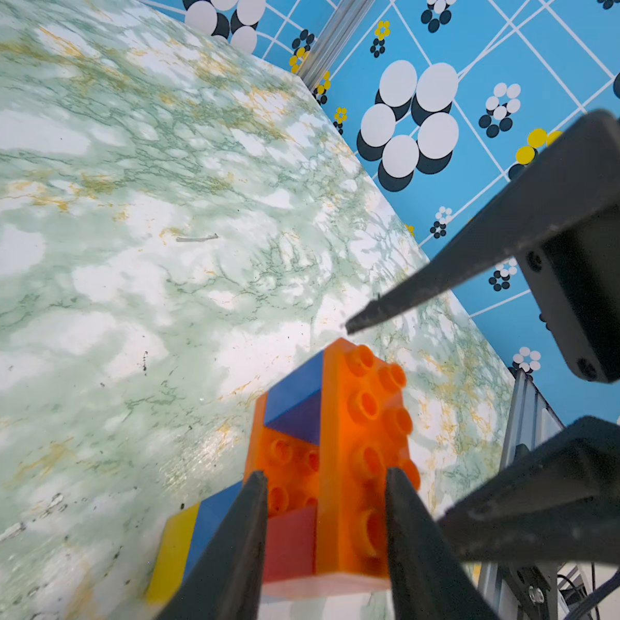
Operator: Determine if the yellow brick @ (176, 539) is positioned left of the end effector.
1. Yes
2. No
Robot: 1
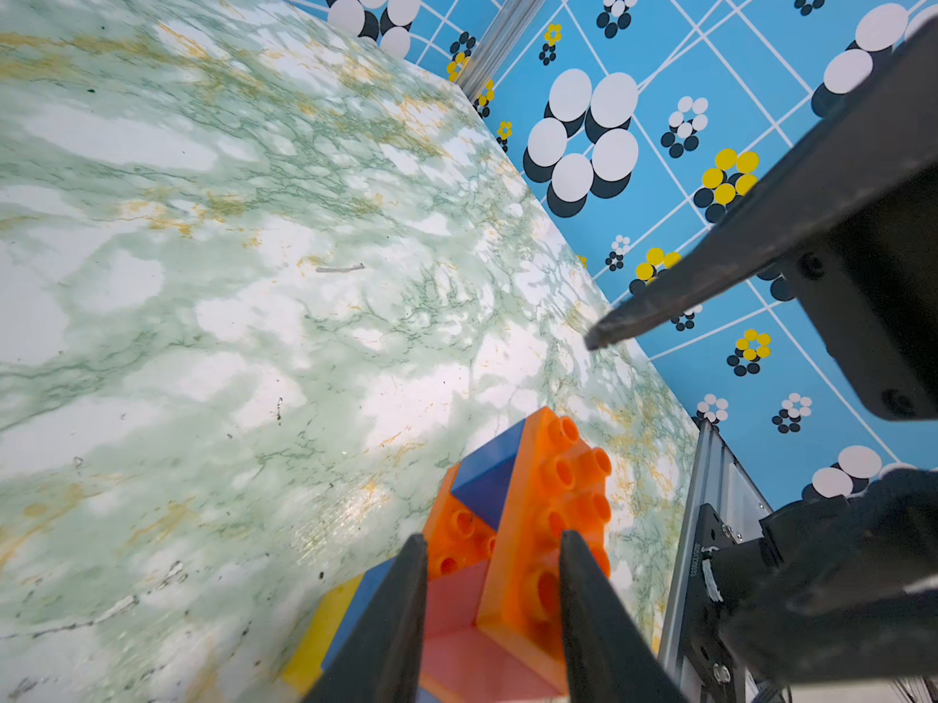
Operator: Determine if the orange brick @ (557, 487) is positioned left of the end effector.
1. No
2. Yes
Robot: 1
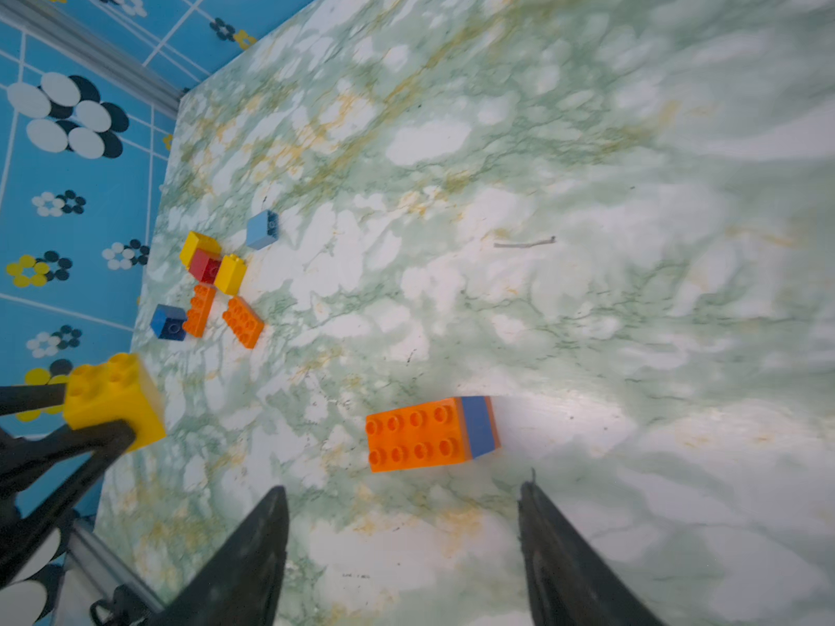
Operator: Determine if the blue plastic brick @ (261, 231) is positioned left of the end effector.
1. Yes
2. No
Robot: 1
